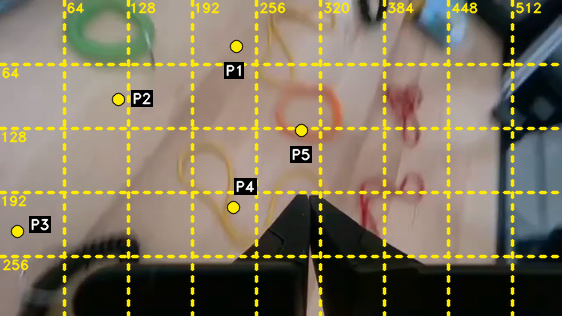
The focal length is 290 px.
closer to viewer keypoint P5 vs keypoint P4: keypoint P4
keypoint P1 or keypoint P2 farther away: keypoint P1
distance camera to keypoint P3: 137 mm
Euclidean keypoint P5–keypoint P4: 84 mm
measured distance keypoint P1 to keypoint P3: 181 mm
